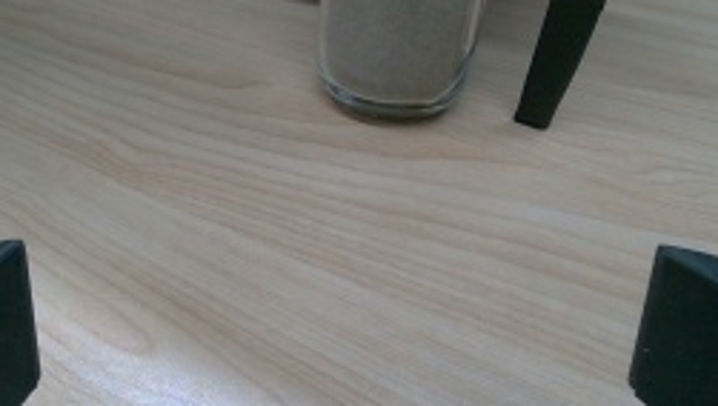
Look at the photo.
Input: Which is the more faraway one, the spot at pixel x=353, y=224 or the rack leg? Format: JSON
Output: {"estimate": "rack leg"}
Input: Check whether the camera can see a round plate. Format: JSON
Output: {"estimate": false}
